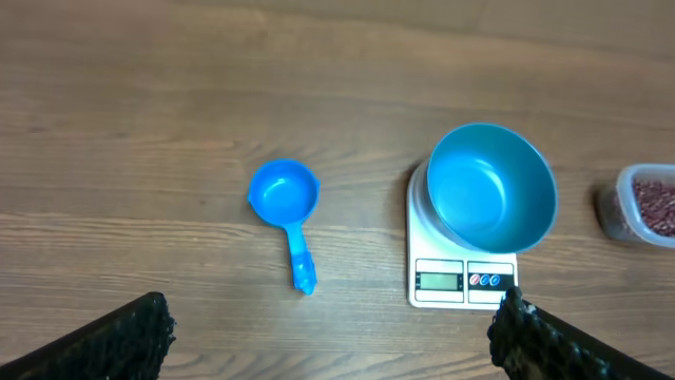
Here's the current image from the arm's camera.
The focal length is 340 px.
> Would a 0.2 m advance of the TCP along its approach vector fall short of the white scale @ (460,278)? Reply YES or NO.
YES.
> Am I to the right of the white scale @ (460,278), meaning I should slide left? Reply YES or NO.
NO.
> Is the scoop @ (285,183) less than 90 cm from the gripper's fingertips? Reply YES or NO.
YES.
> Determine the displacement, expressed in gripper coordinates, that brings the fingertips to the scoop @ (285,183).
Left: 0.075 m, down: 0.130 m and forward: 0.367 m.
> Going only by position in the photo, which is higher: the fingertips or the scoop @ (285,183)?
The scoop @ (285,183).
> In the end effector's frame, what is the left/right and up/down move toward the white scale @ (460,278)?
Right: 0.164 m and down: 0.236 m.
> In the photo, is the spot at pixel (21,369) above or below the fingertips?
Below.
